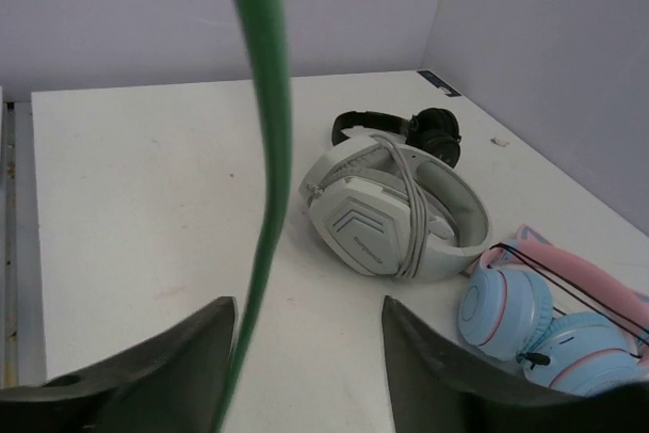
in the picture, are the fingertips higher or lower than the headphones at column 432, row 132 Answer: lower
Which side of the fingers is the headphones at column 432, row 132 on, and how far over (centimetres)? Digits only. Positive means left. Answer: -13.9
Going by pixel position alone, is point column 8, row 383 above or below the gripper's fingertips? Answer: below
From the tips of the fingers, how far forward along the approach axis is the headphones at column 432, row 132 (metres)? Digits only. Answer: 0.375
